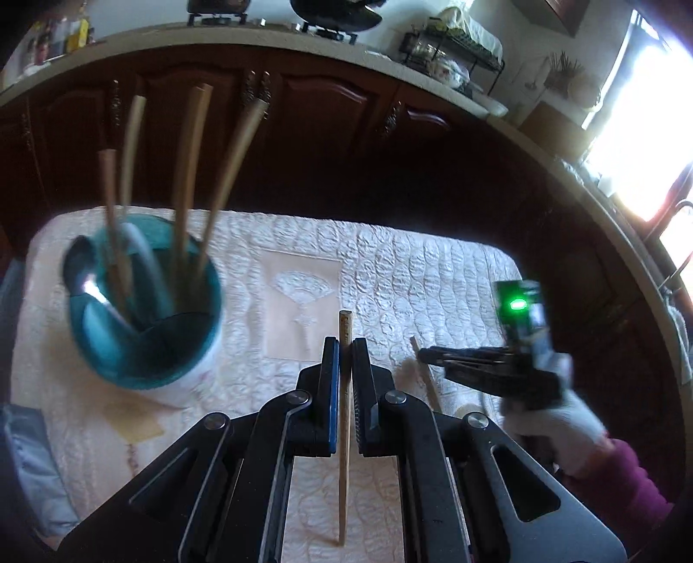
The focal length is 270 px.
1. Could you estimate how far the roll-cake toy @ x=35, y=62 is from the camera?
No roll-cake toy in view, so I can't say.
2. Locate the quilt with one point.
x=412, y=269
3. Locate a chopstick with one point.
x=345, y=346
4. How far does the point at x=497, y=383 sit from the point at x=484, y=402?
Approx. 0.157 m.
